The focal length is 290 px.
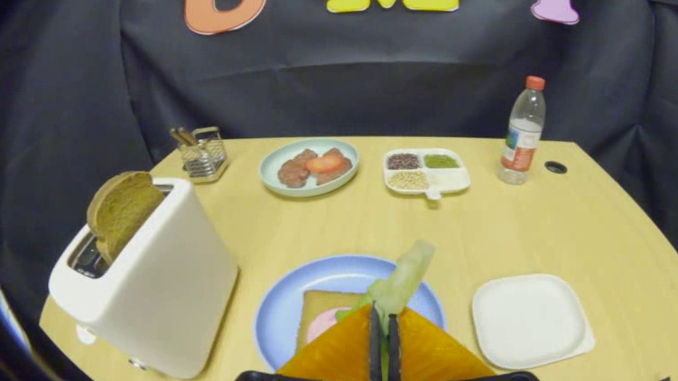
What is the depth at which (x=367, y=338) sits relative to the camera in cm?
10.7

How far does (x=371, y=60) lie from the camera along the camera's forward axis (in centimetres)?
71.6

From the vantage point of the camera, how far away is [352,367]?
8.5 cm

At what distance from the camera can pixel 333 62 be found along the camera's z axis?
28.79 inches

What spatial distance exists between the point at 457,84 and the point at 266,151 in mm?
558

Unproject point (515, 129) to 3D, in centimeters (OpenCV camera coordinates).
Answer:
(31.2, -12.6, 44.0)

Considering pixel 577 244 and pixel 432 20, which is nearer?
pixel 577 244

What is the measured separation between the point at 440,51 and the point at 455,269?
25.81 inches

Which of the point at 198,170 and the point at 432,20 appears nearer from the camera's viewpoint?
the point at 198,170

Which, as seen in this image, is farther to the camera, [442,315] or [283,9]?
[283,9]

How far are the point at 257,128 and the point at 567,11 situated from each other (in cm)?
103.8

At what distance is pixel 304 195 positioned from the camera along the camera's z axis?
0.512 m

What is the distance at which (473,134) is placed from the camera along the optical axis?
80.4cm

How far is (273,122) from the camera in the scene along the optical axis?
84.4 centimetres

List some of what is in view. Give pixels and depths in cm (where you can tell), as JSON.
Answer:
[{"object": "table", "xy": [551, 228], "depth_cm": 38.1}, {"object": "toaster", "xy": [149, 292]}, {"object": "white tray", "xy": [533, 320], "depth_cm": 24.7}]

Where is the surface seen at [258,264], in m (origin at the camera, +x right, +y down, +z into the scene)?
(-0.119, 0.120, 0.396)

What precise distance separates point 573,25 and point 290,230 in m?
0.975

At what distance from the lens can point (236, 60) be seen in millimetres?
733
